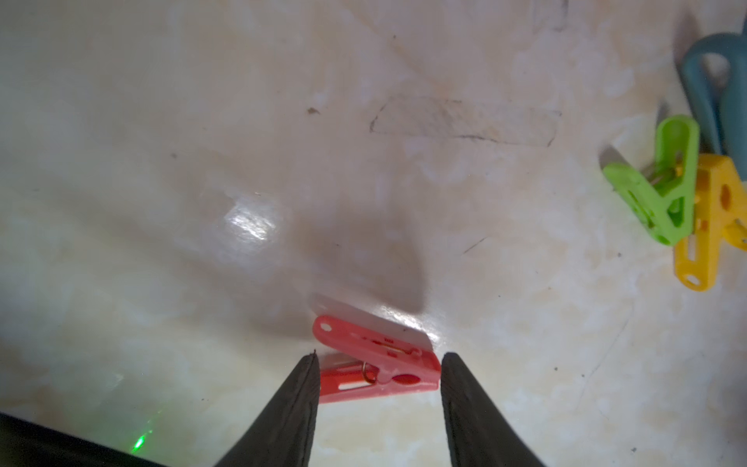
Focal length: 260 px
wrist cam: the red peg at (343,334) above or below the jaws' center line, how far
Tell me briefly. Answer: Jog 0.9 cm up.
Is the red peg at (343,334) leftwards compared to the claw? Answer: yes
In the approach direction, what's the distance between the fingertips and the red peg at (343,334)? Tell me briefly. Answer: 0.9 cm from the fingertips.
